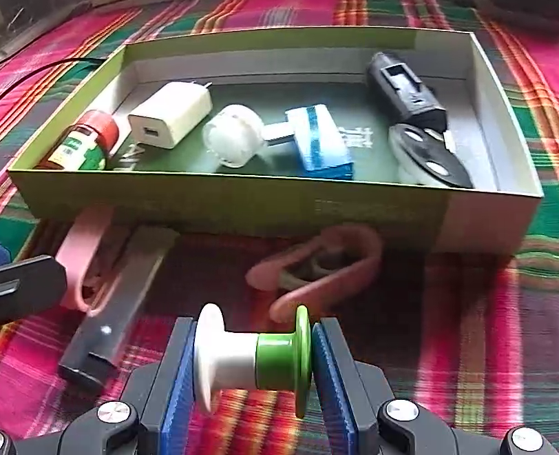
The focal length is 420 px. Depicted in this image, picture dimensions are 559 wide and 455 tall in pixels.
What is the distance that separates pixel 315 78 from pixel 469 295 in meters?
0.173

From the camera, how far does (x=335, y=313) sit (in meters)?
0.154

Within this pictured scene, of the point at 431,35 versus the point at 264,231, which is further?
the point at 431,35

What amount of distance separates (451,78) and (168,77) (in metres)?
0.197

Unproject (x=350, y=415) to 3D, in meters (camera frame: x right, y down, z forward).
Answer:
(0.015, 0.038, 0.080)

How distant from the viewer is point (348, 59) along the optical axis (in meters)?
0.254

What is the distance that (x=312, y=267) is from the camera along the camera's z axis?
0.154 metres

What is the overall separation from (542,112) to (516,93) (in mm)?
25

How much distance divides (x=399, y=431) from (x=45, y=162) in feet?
0.636

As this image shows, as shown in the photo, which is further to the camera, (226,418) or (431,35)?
(431,35)

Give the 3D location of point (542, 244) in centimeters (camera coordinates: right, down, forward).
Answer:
(11.6, 0.8, 16.1)

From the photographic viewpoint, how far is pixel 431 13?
0.347m

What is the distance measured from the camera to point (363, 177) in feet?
0.650

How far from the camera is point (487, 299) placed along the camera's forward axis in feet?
0.488

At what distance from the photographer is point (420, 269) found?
0.530ft

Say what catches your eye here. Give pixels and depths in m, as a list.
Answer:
- blue block (324,145): 0.192 m
- green box (276,214): 0.166 m
- black clip (407,89): 0.211 m
- white-and-green spool (252,360): 0.112 m
- red-capped bottle (85,145): 0.199 m
- white charger (171,114): 0.220 m

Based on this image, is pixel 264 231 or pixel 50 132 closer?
pixel 264 231

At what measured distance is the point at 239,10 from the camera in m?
0.387
